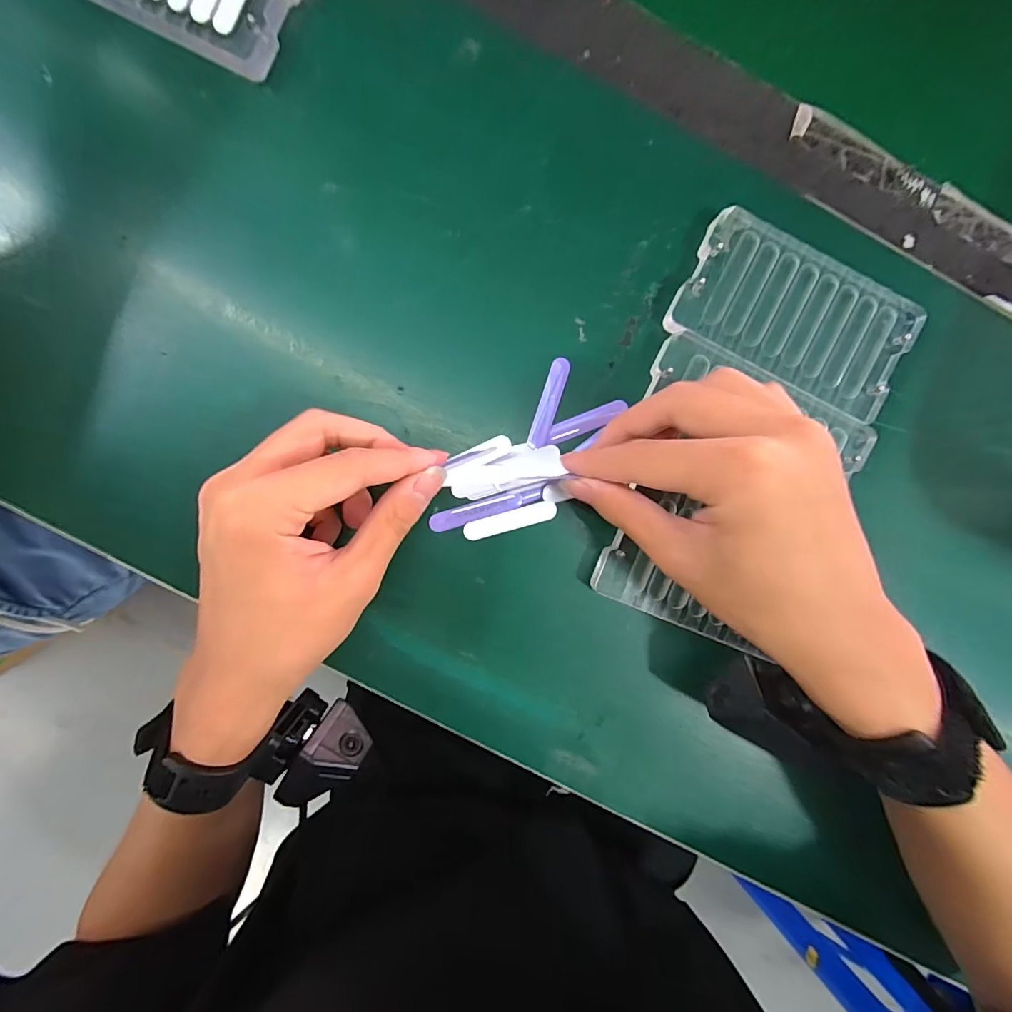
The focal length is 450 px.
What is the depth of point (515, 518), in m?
0.24
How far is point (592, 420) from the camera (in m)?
0.24
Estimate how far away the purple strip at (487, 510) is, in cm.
24.3
